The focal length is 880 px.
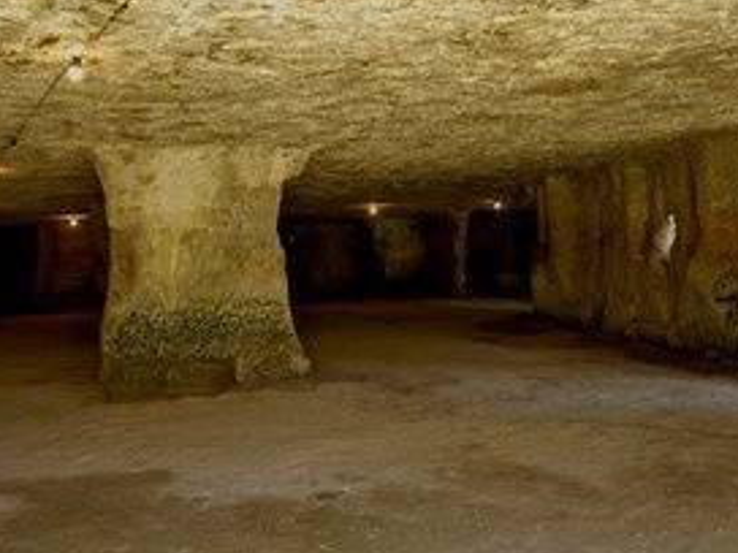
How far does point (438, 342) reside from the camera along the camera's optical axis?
13.5 m

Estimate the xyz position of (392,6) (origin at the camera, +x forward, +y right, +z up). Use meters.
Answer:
(4.84, 0.10, 1.48)

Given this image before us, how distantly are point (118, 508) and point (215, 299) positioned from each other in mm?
4412

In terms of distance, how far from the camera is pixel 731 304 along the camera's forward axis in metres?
11.1

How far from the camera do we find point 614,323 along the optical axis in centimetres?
1373

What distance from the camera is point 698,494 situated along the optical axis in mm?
5617

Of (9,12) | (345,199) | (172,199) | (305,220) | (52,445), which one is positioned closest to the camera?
(9,12)

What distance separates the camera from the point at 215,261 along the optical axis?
9595 mm

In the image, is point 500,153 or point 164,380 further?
point 500,153

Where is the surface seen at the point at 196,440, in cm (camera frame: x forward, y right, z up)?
(715, -145, -136)

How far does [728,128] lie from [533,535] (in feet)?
23.4

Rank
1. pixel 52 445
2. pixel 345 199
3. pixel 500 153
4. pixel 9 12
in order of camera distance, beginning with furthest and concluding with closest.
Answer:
pixel 345 199
pixel 500 153
pixel 52 445
pixel 9 12

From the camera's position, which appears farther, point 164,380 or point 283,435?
point 164,380

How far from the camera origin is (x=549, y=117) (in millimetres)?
8911

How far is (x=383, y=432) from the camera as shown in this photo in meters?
7.44

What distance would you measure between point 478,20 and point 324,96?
2072 millimetres

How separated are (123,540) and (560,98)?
17.5 ft

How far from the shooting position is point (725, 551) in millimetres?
4718

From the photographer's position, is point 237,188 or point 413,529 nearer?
point 413,529

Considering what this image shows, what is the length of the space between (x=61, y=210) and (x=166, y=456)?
10.4 metres

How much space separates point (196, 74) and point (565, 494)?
3.69m

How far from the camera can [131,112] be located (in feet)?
23.6

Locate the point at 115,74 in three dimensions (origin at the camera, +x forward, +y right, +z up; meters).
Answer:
(5.87, -1.77, 1.41)
